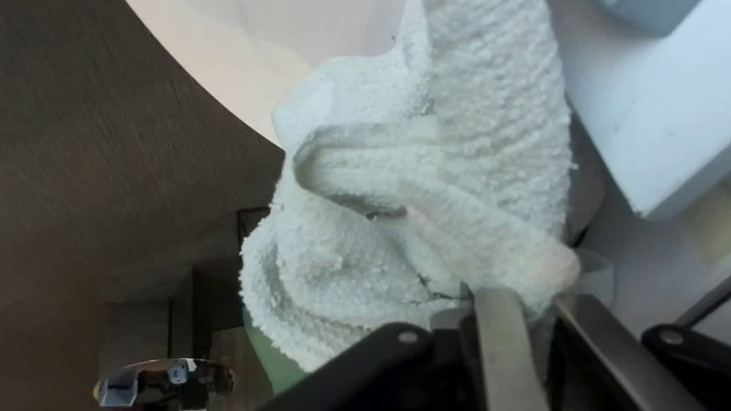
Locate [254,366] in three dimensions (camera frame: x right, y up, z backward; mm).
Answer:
(-449, -657, -2201)

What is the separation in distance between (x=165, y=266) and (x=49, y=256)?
1.110 ft

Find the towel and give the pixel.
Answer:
(493, 105)

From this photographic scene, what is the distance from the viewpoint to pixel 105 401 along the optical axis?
1.725 metres

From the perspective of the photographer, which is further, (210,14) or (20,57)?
(20,57)

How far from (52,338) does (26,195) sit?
819mm

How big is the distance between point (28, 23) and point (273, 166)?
66.4cm

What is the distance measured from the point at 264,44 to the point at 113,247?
153.9 centimetres

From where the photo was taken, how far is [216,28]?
43.9cm

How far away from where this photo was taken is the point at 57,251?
5.789ft

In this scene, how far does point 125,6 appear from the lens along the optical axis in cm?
120.2

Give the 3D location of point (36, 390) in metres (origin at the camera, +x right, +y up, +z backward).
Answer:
(-1.426, -0.807, -2.426)

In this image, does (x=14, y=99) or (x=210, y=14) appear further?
(x=14, y=99)

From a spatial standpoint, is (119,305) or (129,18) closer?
(129,18)

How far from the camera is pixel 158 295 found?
2.035 m

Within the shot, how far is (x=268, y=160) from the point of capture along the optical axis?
161.0cm

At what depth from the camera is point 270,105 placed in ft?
1.660

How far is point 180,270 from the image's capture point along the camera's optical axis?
1940 millimetres
